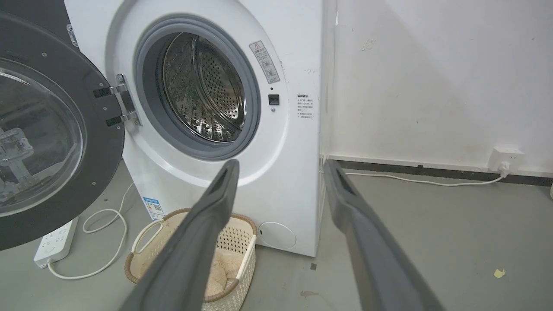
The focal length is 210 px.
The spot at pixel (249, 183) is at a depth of 54 cm.
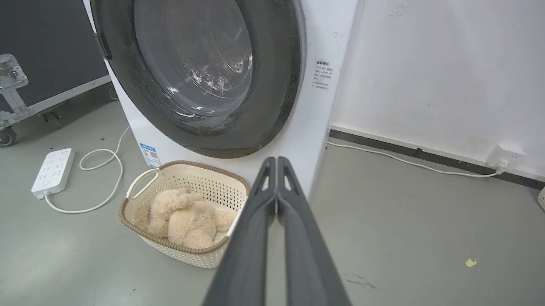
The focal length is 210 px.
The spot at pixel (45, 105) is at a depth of 89 cm.
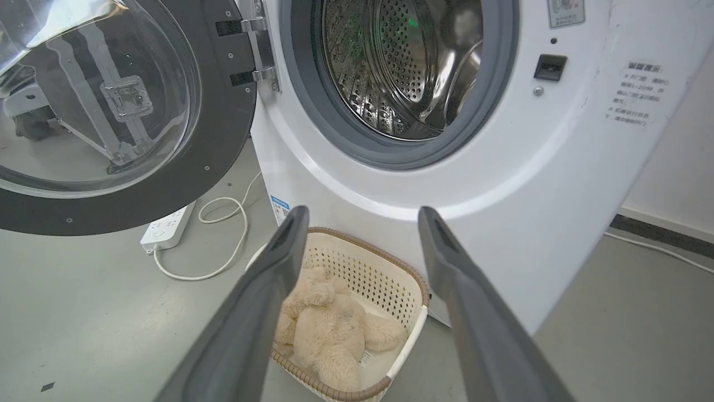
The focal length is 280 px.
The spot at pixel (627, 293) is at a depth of 56 cm.
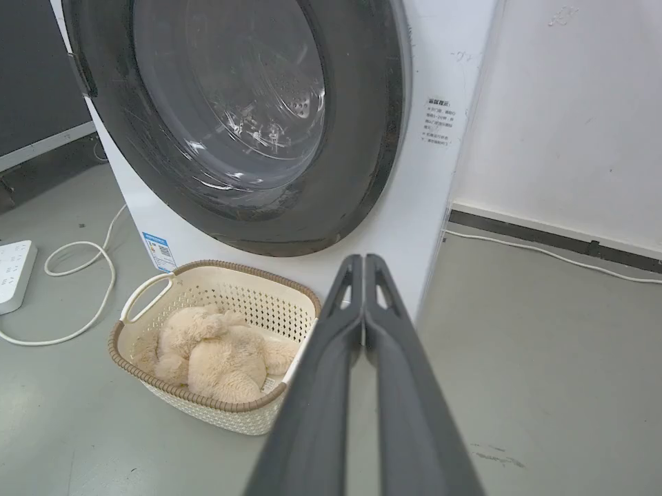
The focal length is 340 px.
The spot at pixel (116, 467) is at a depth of 52 cm.
